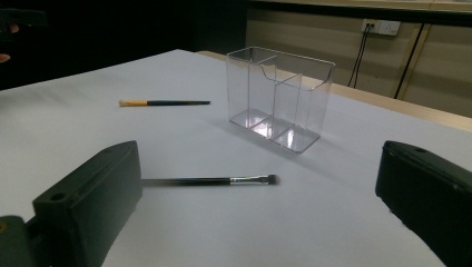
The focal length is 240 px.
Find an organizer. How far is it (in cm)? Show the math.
Location: (295, 75)
Opposite edges: (227, 89), (325, 109)
Apparent span = sqrt((325 - 227)^2 + (109 - 89)^2) = 100 px
True span: about 13.2 cm
Distance = focal length * true span / apparent span = 240 * 13.2 / 100 = 31.7 cm
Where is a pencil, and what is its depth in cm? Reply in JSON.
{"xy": [125, 102], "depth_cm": 41.4}
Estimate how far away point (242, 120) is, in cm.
34.8
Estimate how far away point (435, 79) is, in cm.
121.4
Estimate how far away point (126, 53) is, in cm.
100.5
